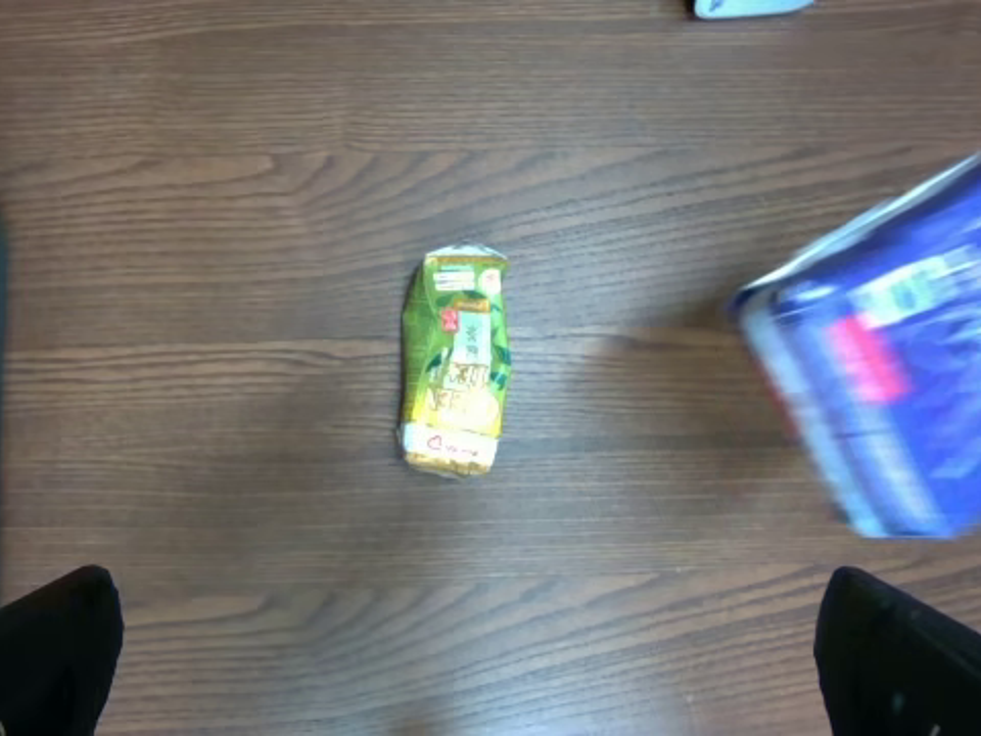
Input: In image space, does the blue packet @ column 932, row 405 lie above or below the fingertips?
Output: above
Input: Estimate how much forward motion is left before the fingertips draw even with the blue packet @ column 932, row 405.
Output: ~6.2 in
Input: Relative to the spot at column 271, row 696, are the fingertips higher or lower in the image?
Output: higher
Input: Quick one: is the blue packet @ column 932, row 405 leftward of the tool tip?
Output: nope
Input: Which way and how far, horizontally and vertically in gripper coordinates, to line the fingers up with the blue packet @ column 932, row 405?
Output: 7.4 in to the right, 2.2 in down
